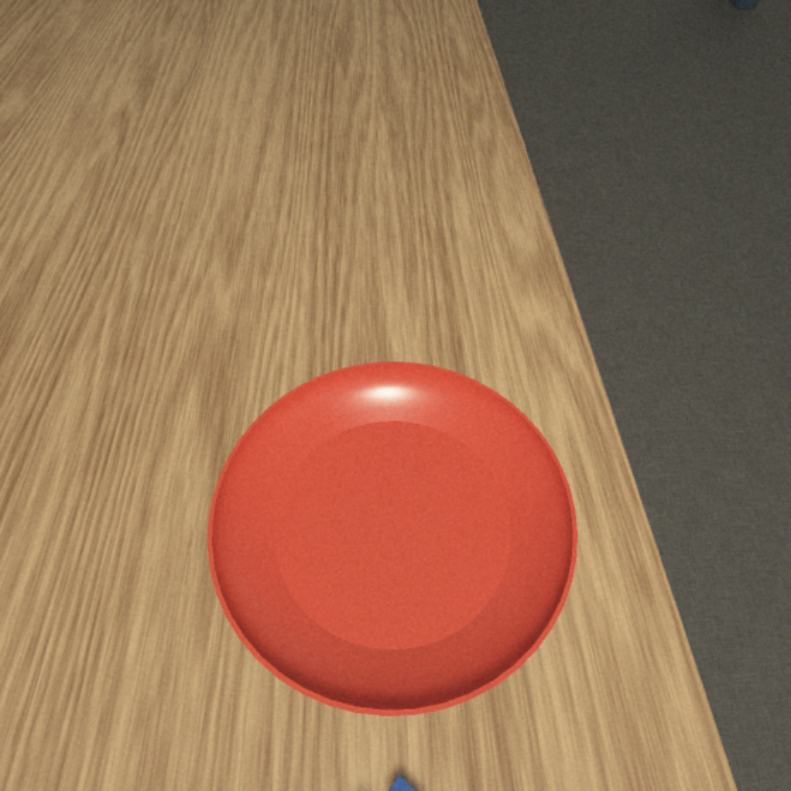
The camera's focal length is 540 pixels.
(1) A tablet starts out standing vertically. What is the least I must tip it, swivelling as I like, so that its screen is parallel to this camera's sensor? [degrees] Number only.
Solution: 56
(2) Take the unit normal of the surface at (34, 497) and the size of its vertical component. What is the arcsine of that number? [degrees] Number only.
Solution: 90
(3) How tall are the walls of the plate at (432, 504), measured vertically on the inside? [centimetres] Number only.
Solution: 2.7
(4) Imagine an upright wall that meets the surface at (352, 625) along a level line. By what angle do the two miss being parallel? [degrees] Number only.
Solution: 90
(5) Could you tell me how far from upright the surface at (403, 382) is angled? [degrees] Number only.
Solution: 46
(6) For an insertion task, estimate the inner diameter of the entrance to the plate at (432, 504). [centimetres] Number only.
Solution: 21.7
